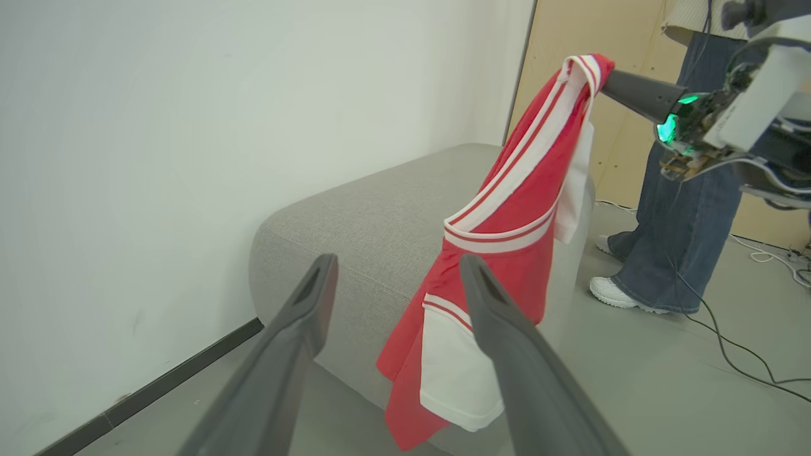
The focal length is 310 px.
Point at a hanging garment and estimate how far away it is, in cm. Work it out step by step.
Position in the image: (507, 253)
Edges: (444, 227), (549, 273)
Size in the image = sqrt((549 - 444)**2 + (273 - 227)**2) = 115 px
Physical size ~ 9.6 cm
Distance from the camera = focal length * physical size / size in the image = 310 * 9.6 / 115 = 25.9 cm
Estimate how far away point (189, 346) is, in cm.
62.1
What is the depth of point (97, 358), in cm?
48.1
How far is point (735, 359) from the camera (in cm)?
77.3
